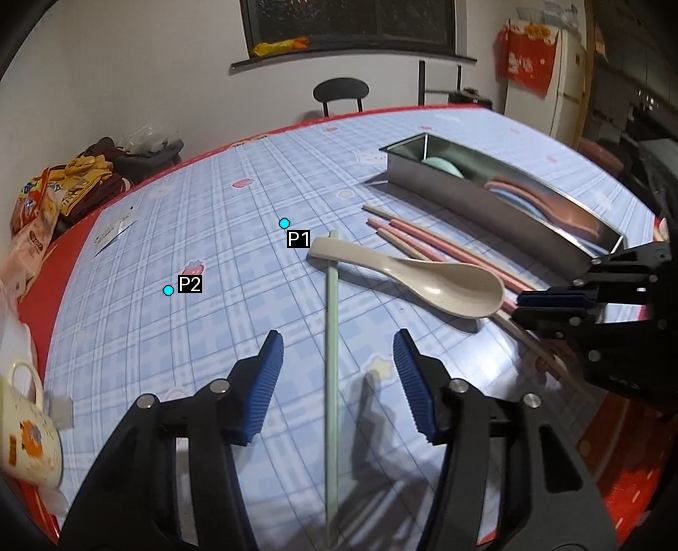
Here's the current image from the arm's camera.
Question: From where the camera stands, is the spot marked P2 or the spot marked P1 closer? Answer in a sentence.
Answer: In the depth comparison of the spot marked P2 and the spot marked P1, the closer one is the spot marked P2.

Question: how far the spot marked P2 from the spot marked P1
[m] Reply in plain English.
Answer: Straight-line distance, the spot marked P2 to the spot marked P1: 0.126 m.

